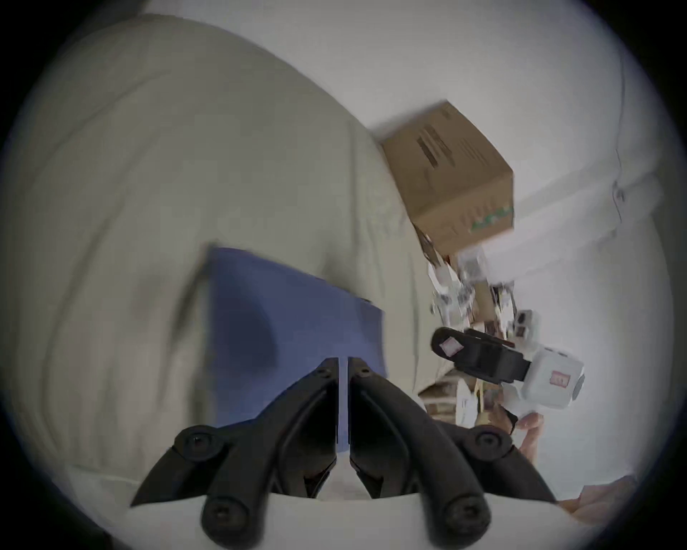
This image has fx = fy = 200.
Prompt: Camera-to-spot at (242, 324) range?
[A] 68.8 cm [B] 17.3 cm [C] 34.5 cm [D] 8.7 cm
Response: B

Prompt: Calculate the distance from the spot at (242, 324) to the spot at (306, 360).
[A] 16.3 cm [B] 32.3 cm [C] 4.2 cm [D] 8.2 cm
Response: D

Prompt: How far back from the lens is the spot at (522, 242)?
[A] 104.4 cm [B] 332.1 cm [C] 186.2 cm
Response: C

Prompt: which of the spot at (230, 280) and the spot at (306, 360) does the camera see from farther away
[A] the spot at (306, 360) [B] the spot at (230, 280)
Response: A

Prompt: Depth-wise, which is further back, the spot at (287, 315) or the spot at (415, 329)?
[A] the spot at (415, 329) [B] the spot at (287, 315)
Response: A

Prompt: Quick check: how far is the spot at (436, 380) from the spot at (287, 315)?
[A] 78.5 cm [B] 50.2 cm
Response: B

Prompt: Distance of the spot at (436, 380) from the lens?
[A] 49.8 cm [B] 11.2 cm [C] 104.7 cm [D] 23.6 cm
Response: A

